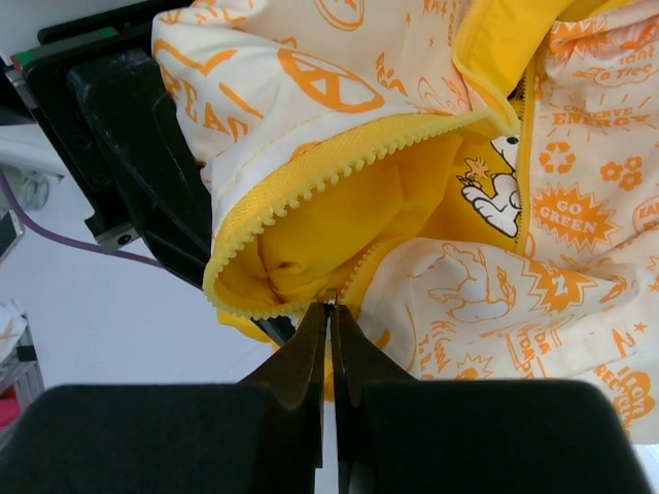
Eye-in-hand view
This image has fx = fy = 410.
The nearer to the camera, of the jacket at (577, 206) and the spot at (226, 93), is the spot at (226, 93).
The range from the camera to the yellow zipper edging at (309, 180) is 3.3 inches.
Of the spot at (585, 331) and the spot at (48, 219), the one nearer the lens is the spot at (585, 331).
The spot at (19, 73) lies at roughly 4.3 inches from the camera.
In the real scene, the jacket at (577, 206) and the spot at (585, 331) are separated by 5.6 inches, point to point.
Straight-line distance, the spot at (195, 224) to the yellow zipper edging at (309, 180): 2.8 inches.
